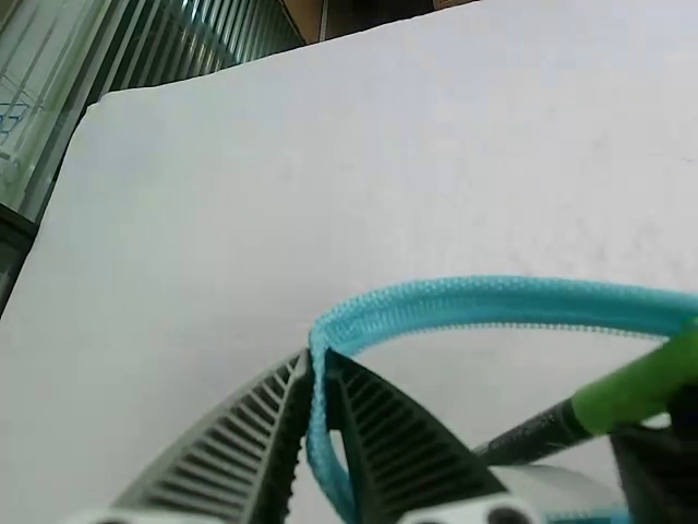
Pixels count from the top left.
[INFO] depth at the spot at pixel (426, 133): 12.7 in
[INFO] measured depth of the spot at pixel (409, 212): 12.1 in
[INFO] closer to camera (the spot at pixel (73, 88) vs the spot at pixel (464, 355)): The spot at pixel (464, 355)
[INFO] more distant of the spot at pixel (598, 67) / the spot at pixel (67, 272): The spot at pixel (67, 272)
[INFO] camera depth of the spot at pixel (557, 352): 9.9 in
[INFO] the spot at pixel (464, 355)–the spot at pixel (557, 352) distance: 1.8 in
